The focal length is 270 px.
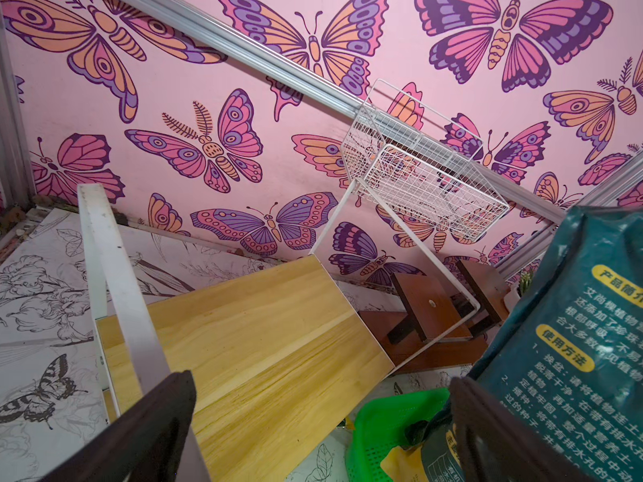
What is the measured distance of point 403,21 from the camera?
40.9 centimetres

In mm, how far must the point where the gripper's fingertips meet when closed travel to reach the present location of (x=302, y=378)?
231

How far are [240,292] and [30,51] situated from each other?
0.445 meters

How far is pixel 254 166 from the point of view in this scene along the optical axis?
0.537m

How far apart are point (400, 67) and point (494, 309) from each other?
1.543 ft

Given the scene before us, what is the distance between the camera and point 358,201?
0.620m

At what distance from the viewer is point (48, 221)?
49.3cm

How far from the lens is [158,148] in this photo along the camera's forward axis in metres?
0.491

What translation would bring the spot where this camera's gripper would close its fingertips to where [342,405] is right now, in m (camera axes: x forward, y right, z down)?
(0.211, 0.023, 0.124)

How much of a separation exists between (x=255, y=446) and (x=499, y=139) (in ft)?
2.158

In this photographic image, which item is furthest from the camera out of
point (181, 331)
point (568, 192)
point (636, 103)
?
point (568, 192)

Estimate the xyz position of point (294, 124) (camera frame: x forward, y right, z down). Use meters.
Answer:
(0.490, -0.050, -0.199)

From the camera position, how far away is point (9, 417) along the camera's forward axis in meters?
0.327

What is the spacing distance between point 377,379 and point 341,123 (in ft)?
1.322

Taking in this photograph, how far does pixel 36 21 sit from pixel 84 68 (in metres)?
0.062

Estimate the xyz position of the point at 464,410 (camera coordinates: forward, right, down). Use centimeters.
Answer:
(8.9, 4.6, 5.2)

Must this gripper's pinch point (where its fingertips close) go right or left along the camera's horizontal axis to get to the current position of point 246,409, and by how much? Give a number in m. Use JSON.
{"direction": "left", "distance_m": 0.072}

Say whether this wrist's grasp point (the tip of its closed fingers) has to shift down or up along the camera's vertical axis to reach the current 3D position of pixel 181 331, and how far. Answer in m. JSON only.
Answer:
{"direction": "down", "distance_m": 0.037}

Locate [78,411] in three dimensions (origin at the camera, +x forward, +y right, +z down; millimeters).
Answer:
(357, -318, 209)

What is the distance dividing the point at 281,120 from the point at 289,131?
24 mm

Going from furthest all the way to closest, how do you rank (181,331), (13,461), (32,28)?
1. (32,28)
2. (13,461)
3. (181,331)

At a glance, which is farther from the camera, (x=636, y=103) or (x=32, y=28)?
(x=636, y=103)

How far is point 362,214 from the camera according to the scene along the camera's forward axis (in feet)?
2.130

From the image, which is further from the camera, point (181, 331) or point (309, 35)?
point (309, 35)

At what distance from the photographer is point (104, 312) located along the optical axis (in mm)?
250

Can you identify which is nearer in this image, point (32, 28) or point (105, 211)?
point (105, 211)

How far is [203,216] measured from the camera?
0.599 metres
